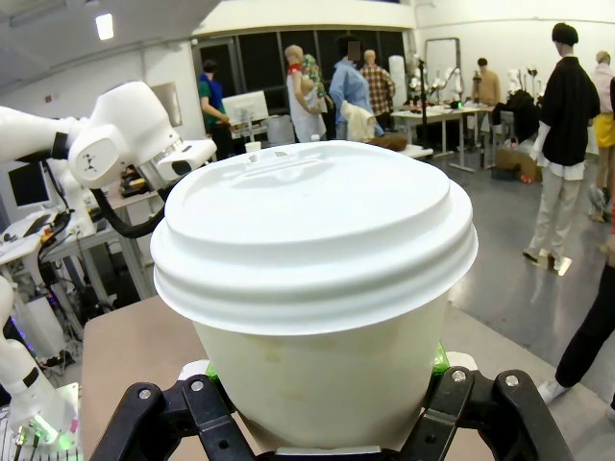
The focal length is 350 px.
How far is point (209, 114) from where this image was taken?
13.283 feet

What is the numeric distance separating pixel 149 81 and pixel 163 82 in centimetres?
26.4

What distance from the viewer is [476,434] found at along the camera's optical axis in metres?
0.42

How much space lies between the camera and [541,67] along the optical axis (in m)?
4.51

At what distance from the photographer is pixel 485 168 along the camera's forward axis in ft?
15.04

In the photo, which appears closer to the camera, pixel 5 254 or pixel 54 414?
pixel 54 414

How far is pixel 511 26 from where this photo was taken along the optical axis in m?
4.66

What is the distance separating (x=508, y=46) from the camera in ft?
16.06

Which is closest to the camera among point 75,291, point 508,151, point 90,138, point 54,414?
point 90,138

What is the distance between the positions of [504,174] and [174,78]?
5.52 metres

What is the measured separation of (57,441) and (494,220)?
3.51 m

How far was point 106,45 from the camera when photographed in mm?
4273

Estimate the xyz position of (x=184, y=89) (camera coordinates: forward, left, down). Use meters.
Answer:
(5.623, 2.209, -2.639)

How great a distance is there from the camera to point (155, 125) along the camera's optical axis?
1.544ft

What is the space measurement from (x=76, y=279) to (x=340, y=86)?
2.64 m

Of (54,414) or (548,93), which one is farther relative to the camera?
(548,93)

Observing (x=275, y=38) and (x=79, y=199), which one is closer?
(x=79, y=199)

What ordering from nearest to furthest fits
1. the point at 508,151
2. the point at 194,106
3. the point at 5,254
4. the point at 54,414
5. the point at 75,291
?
the point at 54,414 < the point at 5,254 < the point at 75,291 < the point at 508,151 < the point at 194,106

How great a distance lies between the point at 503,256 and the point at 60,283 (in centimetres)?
317.3

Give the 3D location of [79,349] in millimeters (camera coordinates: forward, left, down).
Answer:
(1941, 1551, 759)

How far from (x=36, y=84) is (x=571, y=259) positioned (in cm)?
755.2

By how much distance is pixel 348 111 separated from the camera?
8.886ft

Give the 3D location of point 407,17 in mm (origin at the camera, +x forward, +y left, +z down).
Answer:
(6730, -2306, -5056)
